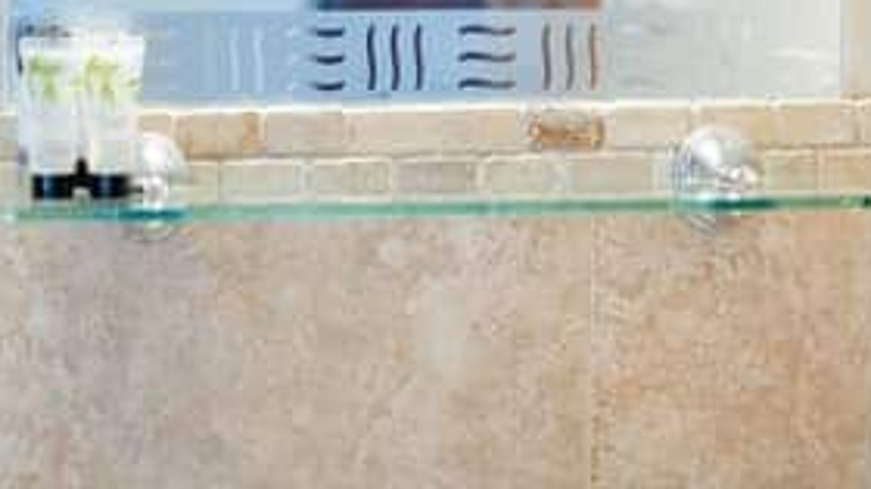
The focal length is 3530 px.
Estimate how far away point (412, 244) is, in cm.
205.3
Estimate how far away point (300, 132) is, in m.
2.039
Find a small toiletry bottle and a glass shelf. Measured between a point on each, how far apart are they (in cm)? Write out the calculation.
Small toiletry bottle: at (113, 110), depth ≈ 193.0 cm
Glass shelf: at (437, 210), depth ≈ 192.6 cm
Difference across the image ≈ 18.5 cm
Depth difference = 193.0 − 192.6 = 0.4 cm
Straight-line distance = √(difference across the image² + depth difference²) = √(18.5² + 0.4²) = 18.5 cm
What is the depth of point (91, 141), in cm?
192.3
